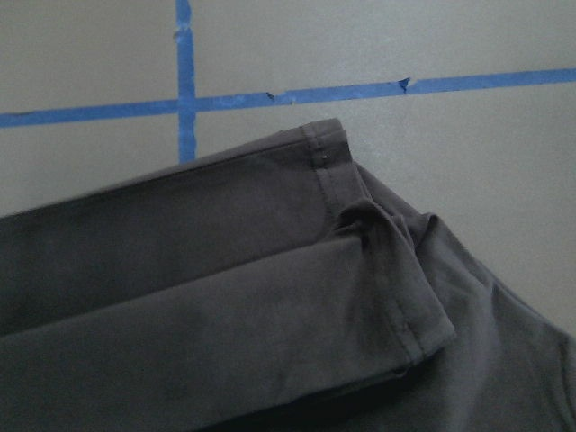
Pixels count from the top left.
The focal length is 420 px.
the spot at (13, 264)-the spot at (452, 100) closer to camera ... the spot at (13, 264)
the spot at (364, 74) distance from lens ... 25 cm
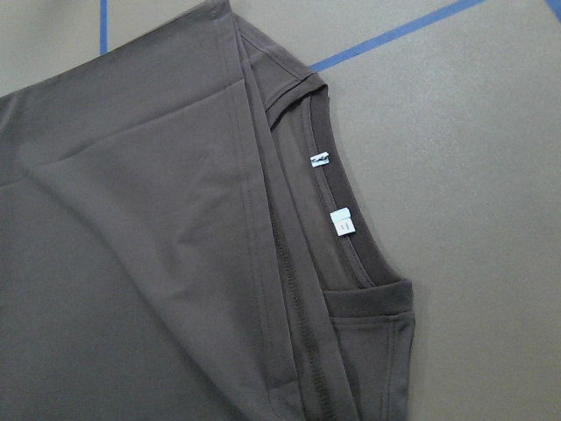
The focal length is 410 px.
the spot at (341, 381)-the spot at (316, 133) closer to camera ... the spot at (341, 381)
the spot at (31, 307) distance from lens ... 35 cm
